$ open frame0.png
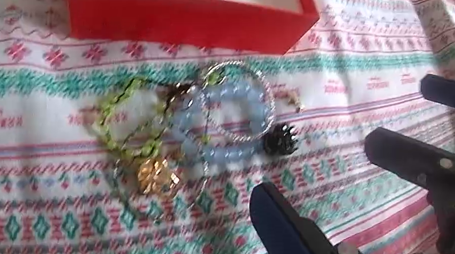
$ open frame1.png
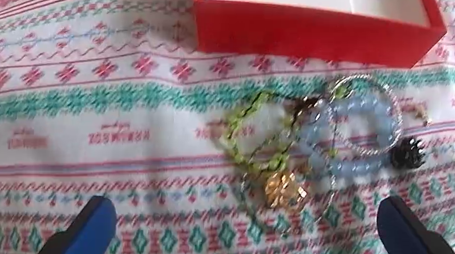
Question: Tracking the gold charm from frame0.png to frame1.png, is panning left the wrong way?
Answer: Yes.

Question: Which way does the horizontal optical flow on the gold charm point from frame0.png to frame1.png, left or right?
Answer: Right.

